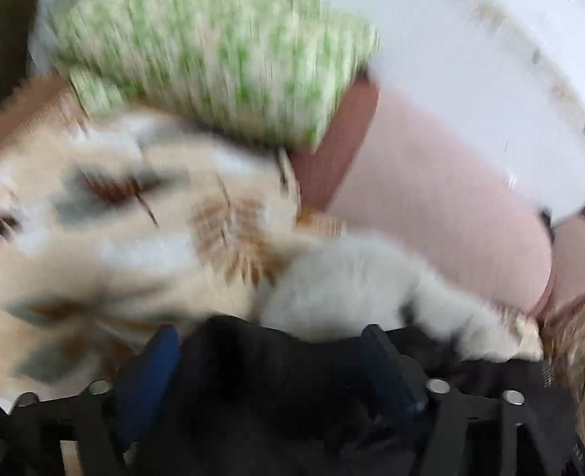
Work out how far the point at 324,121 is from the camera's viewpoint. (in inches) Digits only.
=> 13.2
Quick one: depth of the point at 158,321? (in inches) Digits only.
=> 8.5
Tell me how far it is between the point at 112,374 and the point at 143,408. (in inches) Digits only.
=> 5.5
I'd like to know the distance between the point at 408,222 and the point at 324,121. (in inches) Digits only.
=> 9.2
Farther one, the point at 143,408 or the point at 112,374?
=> point at 112,374
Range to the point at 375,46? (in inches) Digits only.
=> 18.4
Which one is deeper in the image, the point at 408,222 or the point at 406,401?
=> point at 408,222
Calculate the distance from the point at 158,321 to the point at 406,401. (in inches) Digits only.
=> 8.2
